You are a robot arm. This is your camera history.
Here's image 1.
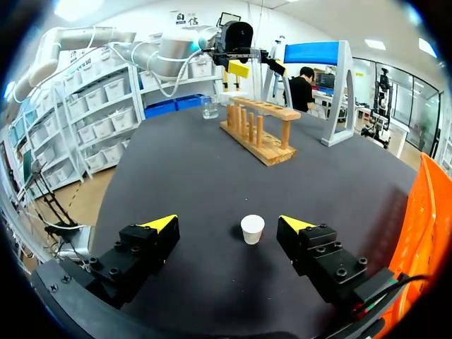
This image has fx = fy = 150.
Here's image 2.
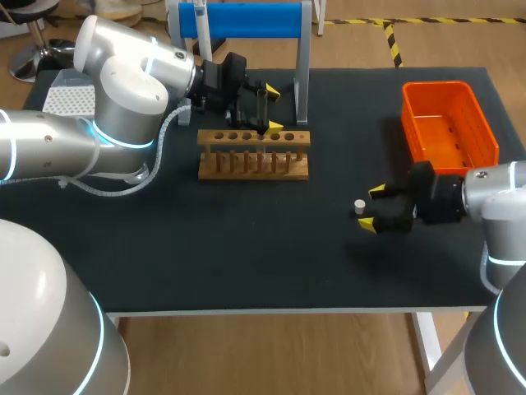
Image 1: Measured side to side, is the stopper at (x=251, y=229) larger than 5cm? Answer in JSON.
{"answer": false}

